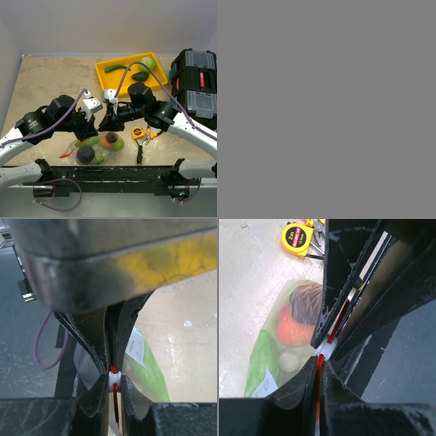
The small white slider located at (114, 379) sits 142 millimetres from the camera.
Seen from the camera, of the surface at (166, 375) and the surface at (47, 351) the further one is the surface at (47, 351).
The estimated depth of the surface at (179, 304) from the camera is 471 millimetres.
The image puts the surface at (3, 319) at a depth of 576 millimetres.
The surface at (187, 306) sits 462 millimetres from the camera.
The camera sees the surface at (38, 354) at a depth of 495 millimetres.
